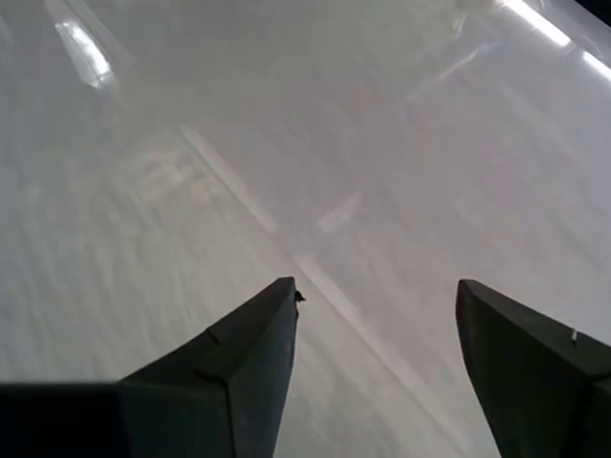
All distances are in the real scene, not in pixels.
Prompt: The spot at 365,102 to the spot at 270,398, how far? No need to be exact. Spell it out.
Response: twenty-three centimetres

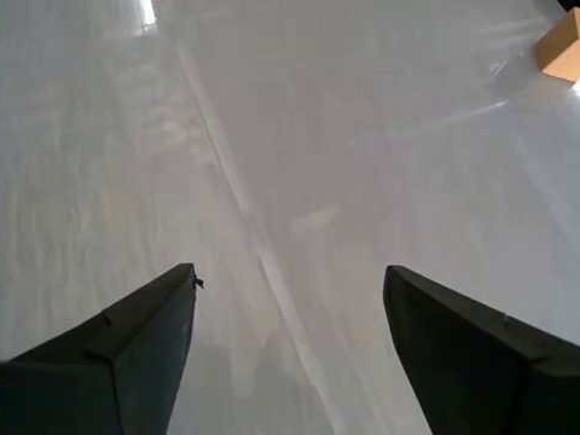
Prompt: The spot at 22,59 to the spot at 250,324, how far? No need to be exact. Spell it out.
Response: nineteen centimetres

